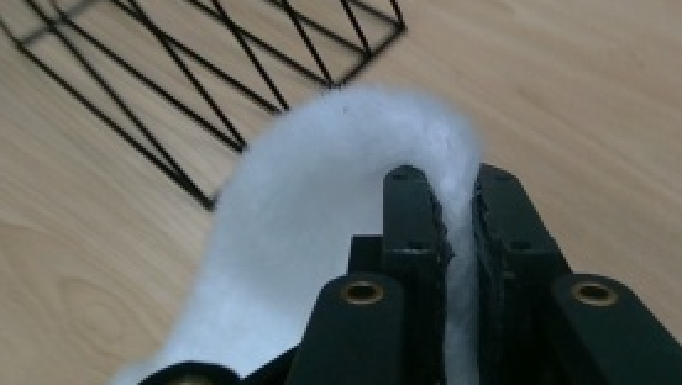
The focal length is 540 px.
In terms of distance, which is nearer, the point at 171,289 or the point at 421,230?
the point at 421,230

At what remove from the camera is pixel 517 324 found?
76 mm

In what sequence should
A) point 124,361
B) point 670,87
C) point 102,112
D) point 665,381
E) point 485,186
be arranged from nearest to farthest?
1. point 665,381
2. point 485,186
3. point 124,361
4. point 670,87
5. point 102,112

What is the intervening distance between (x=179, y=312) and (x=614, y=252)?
0.201 metres

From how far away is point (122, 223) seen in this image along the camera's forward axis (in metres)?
0.284

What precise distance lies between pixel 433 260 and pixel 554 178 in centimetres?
20.7

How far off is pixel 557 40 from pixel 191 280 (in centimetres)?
24.2

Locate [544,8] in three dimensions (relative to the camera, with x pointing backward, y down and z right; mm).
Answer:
(-320, -115, 128)

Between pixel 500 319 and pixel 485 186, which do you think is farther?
pixel 485 186

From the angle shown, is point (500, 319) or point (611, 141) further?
point (611, 141)

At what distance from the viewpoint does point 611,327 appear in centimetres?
6.0

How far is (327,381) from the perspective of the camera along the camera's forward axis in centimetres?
5.6

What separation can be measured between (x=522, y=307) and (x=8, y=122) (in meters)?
0.339

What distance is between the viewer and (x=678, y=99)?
274 millimetres

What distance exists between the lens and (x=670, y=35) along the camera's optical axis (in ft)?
0.972

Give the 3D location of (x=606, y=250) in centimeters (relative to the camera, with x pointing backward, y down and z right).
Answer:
(-24.0, 2.7, 12.4)

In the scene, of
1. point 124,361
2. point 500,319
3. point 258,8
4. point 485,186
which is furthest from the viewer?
point 258,8

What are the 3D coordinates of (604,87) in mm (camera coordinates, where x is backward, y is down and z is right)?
(-285, -59, 148)

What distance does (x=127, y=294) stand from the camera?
264mm

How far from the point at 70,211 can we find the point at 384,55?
19.0 centimetres

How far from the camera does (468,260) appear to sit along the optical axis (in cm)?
9.7

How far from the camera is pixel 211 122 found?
30.9cm

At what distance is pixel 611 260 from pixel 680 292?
1.26 inches
